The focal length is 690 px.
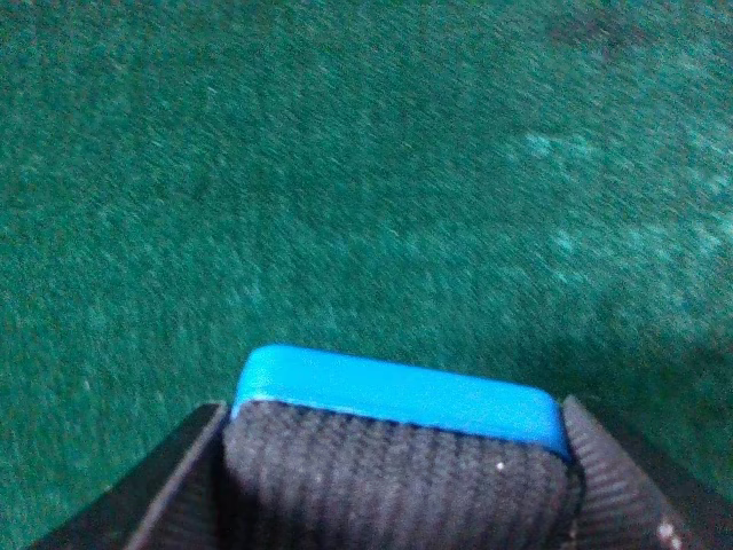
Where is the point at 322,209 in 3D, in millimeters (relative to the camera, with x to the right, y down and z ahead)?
(-20, -29, 319)

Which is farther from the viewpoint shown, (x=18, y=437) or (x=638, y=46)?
(x=18, y=437)

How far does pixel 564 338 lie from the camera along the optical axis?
12.61 inches

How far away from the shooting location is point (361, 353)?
1.075 ft

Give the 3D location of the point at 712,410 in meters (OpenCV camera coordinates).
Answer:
(0.158, 0.063, 0.320)

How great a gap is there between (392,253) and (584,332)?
0.095 meters

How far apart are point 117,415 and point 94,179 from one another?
0.369ft

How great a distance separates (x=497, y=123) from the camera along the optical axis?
0.310 meters

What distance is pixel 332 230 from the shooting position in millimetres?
320

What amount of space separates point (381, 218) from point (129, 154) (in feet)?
0.390

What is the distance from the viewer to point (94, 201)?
325 millimetres

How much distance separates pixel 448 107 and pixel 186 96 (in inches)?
4.64

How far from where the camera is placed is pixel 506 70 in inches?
12.08

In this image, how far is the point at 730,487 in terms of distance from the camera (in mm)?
326

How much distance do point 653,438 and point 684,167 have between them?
0.405 ft

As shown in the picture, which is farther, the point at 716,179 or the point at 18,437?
the point at 18,437

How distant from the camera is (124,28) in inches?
12.36

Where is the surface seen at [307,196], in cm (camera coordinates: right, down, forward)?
(-2.7, -3.4, 31.9)

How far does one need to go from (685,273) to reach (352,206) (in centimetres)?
15.2

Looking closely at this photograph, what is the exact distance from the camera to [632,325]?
1.043ft
